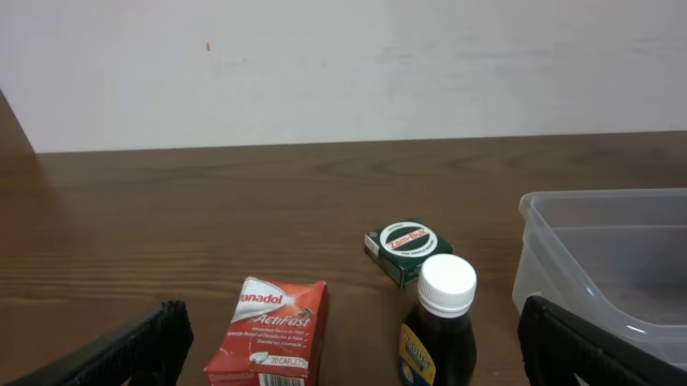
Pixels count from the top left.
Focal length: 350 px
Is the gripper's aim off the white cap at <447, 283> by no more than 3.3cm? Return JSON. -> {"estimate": false}
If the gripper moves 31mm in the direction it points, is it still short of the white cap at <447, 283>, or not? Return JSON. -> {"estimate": true}
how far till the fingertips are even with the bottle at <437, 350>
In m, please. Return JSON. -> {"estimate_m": 0.068}
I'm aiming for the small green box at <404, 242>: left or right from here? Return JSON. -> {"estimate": "right"}
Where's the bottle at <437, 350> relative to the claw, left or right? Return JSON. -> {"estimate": "right"}
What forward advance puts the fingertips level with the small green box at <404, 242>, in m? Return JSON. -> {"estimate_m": 0.217}
